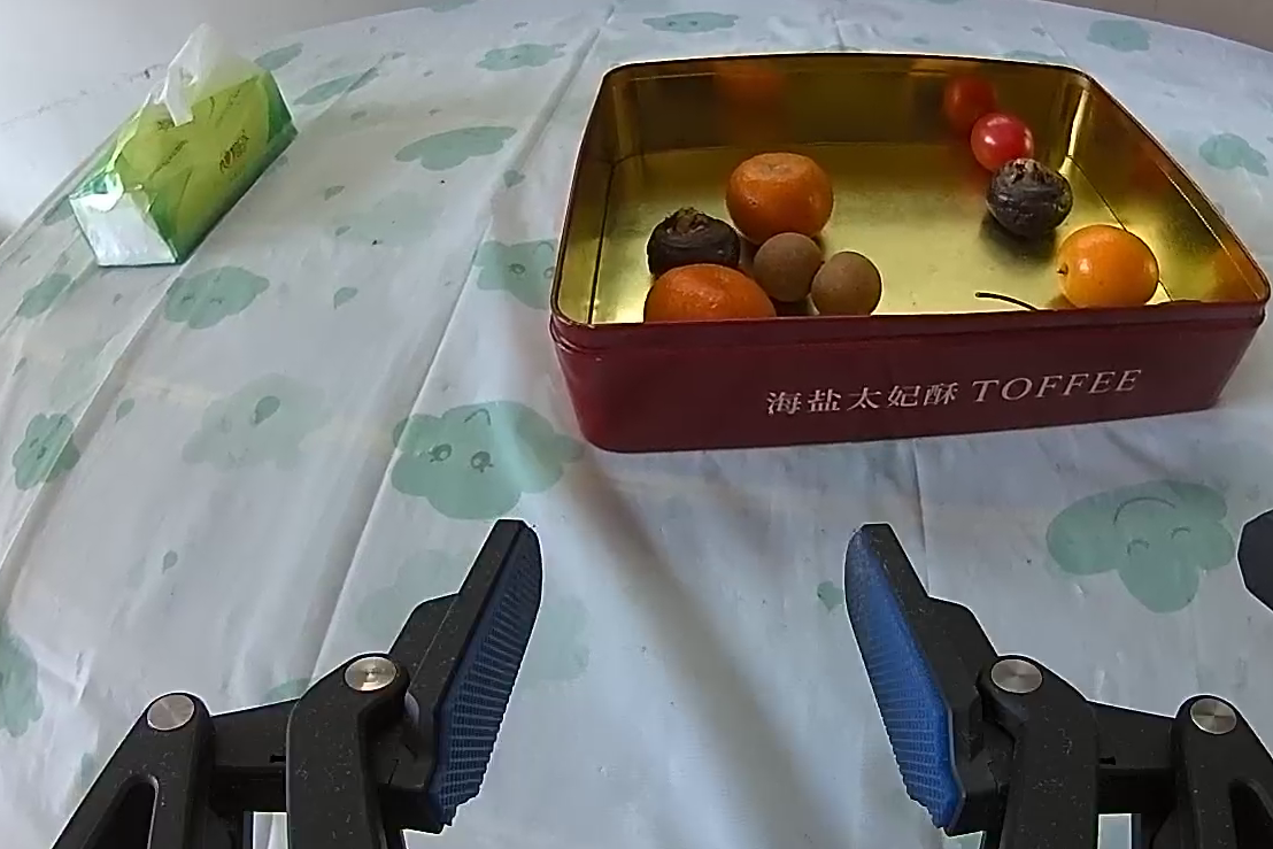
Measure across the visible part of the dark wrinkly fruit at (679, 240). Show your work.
True span ≈ 3.4 cm
Opposite edges: (647, 244), (739, 233)
Span in pixels = √((739 - 647)² + (244 - 233)²) = 93 px
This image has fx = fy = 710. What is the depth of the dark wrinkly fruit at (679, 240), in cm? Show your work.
Depth = focal length · true span / span in pixels = 710 · 3.4 / 93 = 26.0 cm
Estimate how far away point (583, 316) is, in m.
0.233
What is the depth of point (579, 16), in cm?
49.7
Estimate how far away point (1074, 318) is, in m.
0.176
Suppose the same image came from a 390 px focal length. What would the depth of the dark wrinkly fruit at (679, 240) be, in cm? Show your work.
Depth = focal length · true span / span in pixels = 390 · 3.4 / 93 = 14.3 cm
